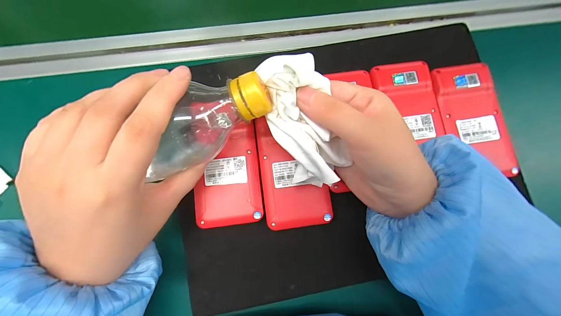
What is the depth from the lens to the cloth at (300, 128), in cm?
17.5
